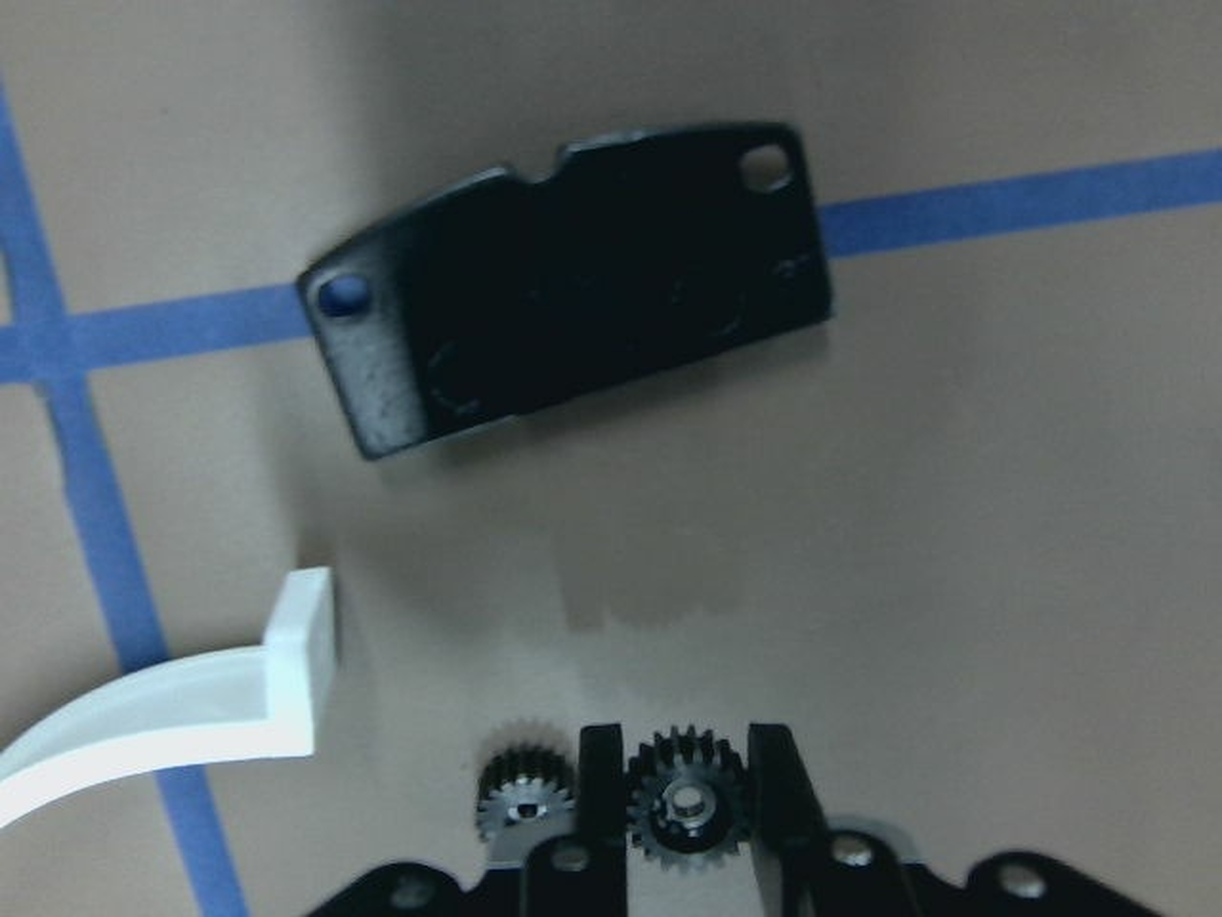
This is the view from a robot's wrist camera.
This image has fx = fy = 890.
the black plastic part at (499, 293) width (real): 1.4 in
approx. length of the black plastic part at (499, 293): 3.5 in
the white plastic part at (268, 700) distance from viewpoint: 6.0 in
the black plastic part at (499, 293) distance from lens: 6.0 in
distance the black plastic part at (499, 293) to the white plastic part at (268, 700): 3.2 in
